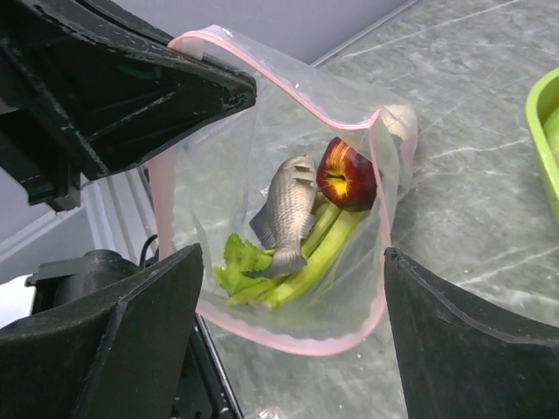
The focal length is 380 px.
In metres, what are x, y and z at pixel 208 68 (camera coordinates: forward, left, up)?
(0.173, 0.032, 0.064)

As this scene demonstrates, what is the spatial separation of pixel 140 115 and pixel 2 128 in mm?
52

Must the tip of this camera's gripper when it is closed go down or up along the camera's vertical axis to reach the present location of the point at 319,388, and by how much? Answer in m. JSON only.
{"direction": "down", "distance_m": 0.141}

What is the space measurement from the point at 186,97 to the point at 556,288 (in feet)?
1.089

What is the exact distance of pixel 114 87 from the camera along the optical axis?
0.529ft

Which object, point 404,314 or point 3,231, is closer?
point 404,314

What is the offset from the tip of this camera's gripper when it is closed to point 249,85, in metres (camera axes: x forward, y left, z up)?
(0.039, 0.019, 0.080)

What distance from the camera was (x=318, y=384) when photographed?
0.337 meters

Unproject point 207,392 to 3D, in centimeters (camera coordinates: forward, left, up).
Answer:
(35.9, 6.7, -17.1)

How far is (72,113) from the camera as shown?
15.7 centimetres

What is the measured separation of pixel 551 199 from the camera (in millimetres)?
299

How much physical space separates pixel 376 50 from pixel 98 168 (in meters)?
0.470

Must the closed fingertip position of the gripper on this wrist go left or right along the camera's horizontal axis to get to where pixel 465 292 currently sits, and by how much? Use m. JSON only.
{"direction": "right", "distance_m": 0.044}

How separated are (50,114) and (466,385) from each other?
0.530ft

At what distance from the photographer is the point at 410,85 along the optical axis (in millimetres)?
478

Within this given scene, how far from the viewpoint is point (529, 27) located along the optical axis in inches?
18.11

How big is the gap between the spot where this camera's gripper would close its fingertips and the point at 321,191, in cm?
19.9

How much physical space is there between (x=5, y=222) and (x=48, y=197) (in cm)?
51.2

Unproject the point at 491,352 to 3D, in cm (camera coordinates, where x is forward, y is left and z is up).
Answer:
(6.0, -3.5, -2.4)

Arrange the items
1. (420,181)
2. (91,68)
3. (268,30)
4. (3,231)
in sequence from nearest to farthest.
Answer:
1. (91,68)
2. (420,181)
3. (268,30)
4. (3,231)

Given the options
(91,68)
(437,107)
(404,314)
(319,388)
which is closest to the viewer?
(404,314)

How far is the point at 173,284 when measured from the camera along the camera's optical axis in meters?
0.119

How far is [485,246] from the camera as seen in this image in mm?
346

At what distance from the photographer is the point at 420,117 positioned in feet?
1.465

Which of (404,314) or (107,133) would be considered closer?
(404,314)

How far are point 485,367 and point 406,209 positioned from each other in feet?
1.140

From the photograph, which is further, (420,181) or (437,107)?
(437,107)
